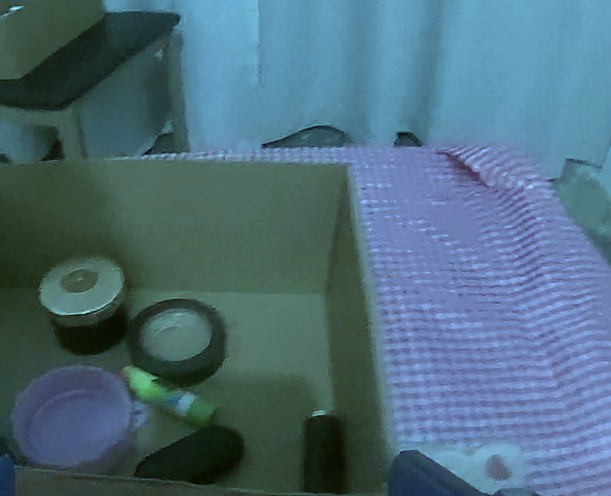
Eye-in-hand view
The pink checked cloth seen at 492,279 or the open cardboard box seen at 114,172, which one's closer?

open cardboard box

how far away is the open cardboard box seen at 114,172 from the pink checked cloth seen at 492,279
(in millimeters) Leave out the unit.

303

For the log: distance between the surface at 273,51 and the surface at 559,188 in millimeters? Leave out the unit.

845

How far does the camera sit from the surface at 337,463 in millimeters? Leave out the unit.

301

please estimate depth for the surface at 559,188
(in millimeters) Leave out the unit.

1534

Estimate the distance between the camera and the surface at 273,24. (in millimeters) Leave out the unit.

1268

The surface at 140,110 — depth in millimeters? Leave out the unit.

1343

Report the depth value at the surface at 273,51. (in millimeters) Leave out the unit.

1314

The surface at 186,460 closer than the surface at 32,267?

Yes.

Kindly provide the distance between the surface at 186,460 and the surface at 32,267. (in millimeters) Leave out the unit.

206

